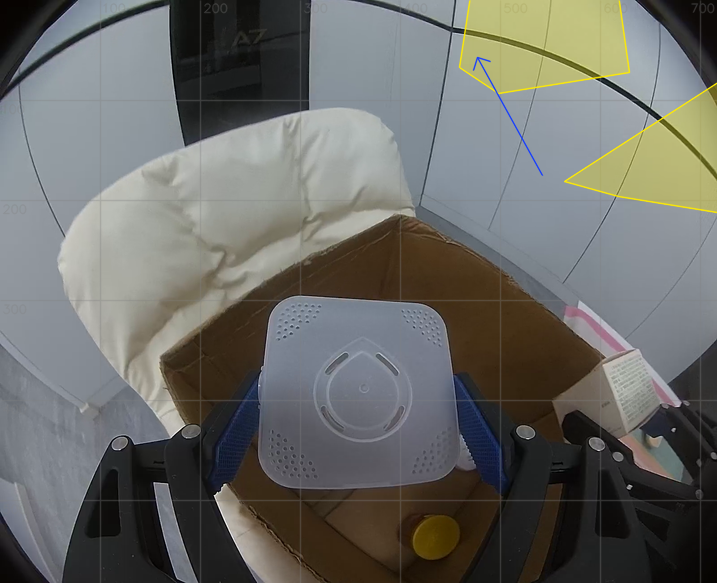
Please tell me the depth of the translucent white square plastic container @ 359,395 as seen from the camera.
about 10.0 cm
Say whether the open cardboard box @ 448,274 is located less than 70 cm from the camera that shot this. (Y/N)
Y
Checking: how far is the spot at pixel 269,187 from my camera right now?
about 32.1 cm
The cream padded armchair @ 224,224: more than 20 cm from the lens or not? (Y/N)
Y
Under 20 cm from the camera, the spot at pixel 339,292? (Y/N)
N
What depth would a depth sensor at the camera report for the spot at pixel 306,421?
about 9.3 cm
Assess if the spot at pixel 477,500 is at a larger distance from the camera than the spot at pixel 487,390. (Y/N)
N
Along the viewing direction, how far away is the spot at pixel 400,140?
about 103.4 cm
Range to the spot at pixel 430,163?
about 127.8 cm
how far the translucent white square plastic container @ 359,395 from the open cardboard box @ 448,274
about 22.1 cm
